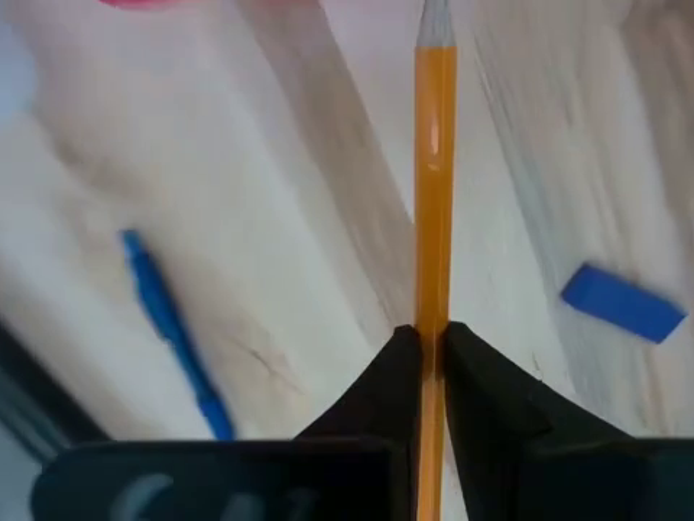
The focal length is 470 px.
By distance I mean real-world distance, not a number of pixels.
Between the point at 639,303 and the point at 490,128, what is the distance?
0.335ft

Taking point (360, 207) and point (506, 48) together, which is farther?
point (360, 207)

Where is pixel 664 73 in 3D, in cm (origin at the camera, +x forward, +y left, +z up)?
(15.4, -11.0, 6.5)

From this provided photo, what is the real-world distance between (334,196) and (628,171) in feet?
0.38

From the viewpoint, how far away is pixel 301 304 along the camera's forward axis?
0.23 meters

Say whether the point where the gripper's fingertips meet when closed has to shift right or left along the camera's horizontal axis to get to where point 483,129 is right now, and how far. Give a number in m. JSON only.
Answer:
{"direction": "right", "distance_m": 0.032}

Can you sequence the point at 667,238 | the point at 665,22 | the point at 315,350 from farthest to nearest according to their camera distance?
1. the point at 315,350
2. the point at 667,238
3. the point at 665,22

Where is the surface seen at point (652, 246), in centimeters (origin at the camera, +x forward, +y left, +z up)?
(18.3, -12.7, 0.6)

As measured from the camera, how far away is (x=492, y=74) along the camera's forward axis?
0.538ft

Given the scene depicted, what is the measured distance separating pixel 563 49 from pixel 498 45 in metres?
0.02

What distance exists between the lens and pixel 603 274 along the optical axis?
0.620ft

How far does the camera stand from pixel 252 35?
172 mm

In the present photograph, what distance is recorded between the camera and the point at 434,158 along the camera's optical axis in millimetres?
91

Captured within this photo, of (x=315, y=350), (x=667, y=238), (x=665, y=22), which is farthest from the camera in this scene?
(x=315, y=350)

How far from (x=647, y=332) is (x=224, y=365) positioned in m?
0.21

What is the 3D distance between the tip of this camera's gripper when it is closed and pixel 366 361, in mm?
131

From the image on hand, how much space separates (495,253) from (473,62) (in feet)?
0.25

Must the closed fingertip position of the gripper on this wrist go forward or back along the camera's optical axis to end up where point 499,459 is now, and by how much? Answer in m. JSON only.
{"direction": "back", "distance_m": 0.045}

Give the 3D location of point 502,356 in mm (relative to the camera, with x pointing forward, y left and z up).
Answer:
(86, -29, -18)

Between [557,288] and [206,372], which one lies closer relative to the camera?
[557,288]

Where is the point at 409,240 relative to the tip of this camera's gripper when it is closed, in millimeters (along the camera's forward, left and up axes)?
(92, -8, 28)

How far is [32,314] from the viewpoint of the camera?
256 mm

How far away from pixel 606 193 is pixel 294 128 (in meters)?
0.12

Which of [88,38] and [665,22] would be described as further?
[88,38]

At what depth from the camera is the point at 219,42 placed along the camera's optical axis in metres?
0.18

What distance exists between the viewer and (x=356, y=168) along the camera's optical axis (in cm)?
18.9

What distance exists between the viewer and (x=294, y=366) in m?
0.24
